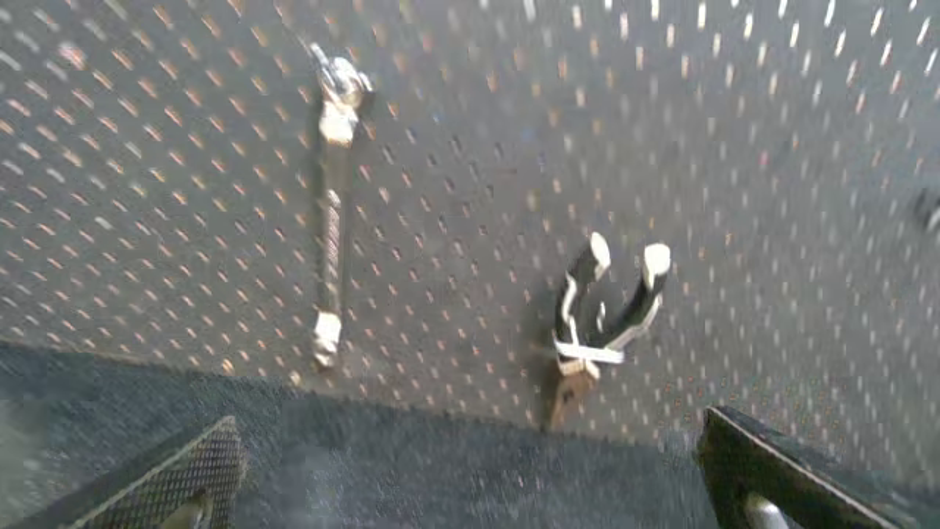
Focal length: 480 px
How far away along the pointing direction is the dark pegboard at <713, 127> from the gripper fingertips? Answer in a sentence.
Ignoring sideways offset, the dark pegboard at <713, 127> is ahead of the fingertips along the gripper's axis by 8.6 inches.
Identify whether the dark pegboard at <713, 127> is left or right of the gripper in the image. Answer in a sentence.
Relative to my fingers, the dark pegboard at <713, 127> is on my right.
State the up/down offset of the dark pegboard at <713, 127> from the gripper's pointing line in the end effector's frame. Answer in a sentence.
In the end effector frame, the vertical misalignment between the approach axis and the dark pegboard at <713, 127> is 0.9 inches up.
